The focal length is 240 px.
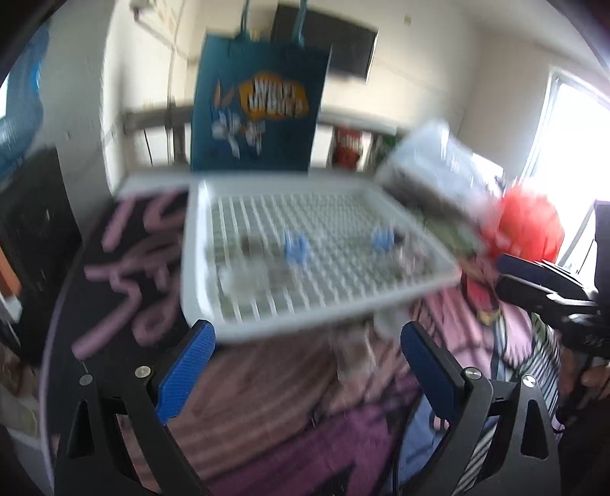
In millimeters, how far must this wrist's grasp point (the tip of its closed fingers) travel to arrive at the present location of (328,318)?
47

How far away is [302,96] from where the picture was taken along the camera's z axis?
1.283ft

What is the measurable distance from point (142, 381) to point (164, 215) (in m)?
0.290

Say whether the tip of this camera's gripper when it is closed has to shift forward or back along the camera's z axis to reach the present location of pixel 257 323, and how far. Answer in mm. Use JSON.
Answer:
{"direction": "forward", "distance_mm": 26}

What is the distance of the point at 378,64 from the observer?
1279 mm

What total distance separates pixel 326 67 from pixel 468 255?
1.491 ft

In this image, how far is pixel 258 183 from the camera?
0.341 metres

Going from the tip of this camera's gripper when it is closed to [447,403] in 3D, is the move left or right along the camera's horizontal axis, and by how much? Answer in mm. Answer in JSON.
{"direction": "right", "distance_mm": 49}

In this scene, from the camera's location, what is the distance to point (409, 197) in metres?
0.467

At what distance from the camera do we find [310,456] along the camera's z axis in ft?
0.388

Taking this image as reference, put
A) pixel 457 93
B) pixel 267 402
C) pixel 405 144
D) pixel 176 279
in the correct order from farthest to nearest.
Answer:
pixel 457 93 → pixel 405 144 → pixel 176 279 → pixel 267 402

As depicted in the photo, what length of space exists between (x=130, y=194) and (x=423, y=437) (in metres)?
0.519

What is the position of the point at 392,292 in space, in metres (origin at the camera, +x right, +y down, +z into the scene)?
(0.079, 0.033, 0.202)

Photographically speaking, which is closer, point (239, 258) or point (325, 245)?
point (239, 258)

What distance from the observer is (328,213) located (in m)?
0.346

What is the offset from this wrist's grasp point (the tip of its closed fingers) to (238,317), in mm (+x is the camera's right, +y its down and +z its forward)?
(-57, 17, 56)

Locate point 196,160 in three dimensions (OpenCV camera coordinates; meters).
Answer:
(-0.214, -0.186, 0.396)

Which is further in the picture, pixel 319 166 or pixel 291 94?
pixel 319 166

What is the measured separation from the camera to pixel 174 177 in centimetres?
38.5

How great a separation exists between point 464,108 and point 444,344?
2715 millimetres

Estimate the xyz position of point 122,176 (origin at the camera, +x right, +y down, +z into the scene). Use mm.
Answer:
(-399, -173, 370)

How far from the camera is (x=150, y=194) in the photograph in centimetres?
31.6

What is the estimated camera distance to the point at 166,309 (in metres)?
0.184

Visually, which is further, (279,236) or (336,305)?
(279,236)

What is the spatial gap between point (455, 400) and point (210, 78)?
49.7cm

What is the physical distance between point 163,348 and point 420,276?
0.292 meters

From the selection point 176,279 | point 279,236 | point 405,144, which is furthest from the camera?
point 405,144
